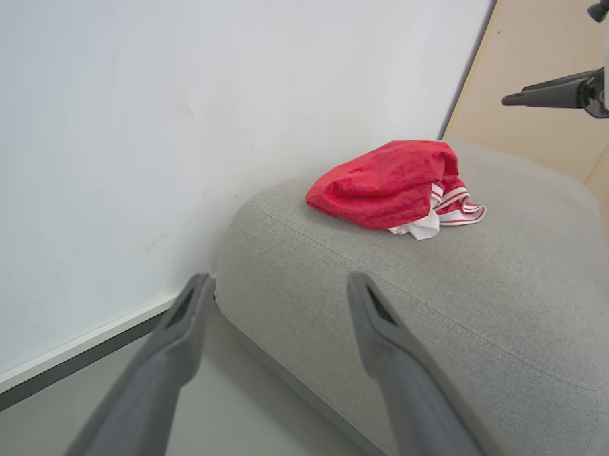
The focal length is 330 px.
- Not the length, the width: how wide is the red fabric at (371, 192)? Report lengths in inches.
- About 7.2 inches
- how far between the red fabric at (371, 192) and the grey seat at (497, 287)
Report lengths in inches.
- About 7.6 inches
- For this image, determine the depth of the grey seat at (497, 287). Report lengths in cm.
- About 39.0 centimetres
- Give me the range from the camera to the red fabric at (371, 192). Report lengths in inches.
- About 17.3 inches
